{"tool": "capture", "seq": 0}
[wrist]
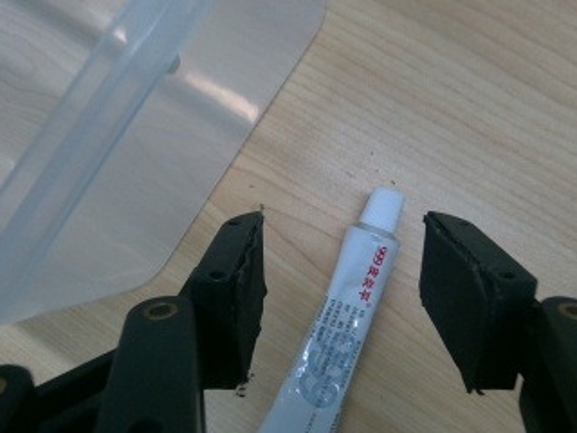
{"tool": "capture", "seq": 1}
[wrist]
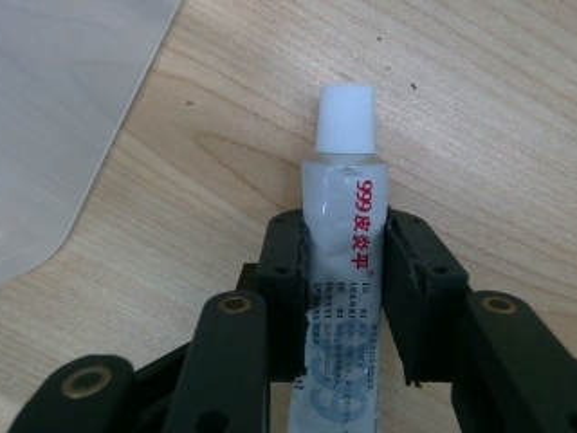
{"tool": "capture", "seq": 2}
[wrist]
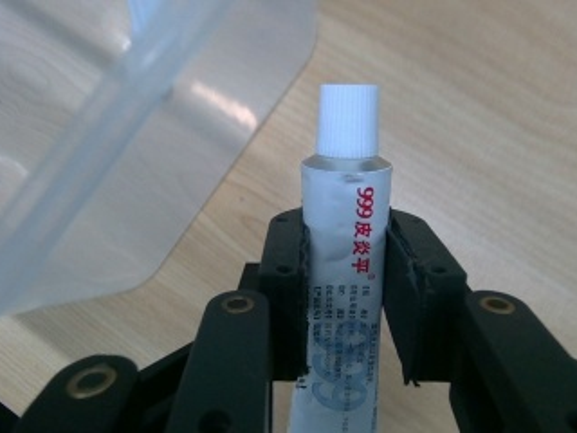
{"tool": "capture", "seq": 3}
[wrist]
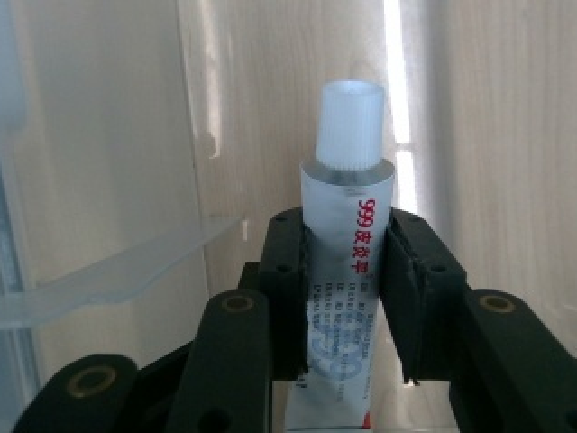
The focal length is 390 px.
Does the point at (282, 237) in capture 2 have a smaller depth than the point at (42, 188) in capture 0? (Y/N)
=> Y
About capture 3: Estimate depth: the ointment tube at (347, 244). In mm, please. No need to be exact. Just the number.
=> 92
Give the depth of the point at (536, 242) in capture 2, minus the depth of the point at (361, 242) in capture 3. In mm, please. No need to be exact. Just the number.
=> 77
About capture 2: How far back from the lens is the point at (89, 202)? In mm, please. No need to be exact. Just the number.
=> 192
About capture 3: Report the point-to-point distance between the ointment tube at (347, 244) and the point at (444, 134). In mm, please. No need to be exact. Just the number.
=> 72
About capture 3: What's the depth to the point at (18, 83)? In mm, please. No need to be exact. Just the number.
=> 145
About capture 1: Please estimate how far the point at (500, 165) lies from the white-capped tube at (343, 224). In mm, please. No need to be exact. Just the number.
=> 55
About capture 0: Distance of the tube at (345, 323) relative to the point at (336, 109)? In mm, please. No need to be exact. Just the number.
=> 90
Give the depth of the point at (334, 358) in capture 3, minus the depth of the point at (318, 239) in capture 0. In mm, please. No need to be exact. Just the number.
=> -65
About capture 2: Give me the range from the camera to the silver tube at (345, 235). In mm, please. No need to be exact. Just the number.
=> 91
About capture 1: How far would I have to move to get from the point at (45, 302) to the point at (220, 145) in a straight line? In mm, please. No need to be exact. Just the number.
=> 70
